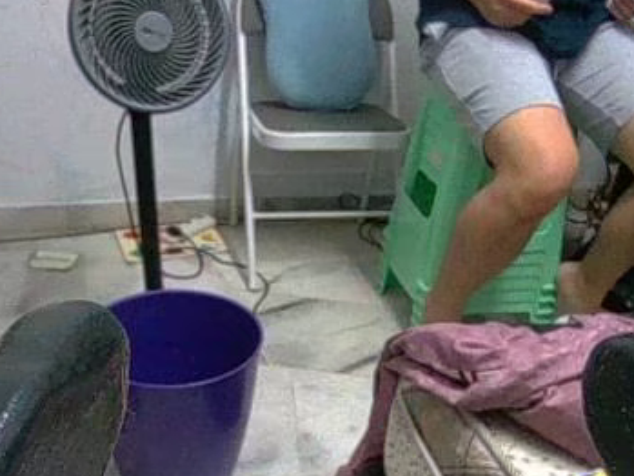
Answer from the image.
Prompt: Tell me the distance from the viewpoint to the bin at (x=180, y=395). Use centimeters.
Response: 94.2 cm

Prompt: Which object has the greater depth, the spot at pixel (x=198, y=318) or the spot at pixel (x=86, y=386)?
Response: the spot at pixel (x=198, y=318)

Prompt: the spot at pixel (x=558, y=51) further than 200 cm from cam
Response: no

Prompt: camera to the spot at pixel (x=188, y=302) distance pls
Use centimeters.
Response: 114.9 cm

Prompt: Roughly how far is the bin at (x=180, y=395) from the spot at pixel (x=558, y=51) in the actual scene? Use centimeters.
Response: 87.5 cm

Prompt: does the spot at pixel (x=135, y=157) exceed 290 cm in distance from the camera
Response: no

